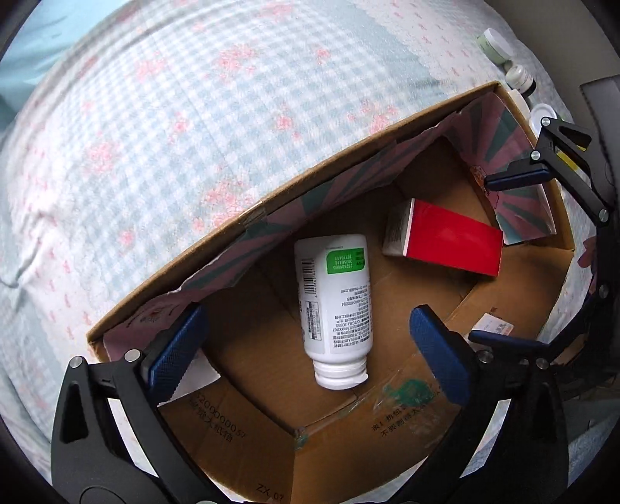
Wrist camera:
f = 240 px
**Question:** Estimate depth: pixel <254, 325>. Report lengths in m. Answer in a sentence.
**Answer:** The depth at pixel <254, 325> is 0.160 m.

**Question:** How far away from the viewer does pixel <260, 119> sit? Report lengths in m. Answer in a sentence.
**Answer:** Seen from the camera, pixel <260, 119> lies at a depth of 0.161 m.

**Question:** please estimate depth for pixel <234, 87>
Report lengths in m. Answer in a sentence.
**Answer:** The camera is separated from pixel <234, 87> by 0.159 m.

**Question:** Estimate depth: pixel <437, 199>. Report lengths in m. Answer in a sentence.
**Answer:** Pixel <437, 199> sits 0.183 m from the camera.

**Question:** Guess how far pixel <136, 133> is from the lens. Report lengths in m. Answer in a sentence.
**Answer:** In camera coordinates, pixel <136, 133> has a depth of 0.147 m.

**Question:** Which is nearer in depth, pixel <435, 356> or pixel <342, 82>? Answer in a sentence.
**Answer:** The nearer to the camera, of pixel <435, 356> and pixel <342, 82>, is pixel <435, 356>.

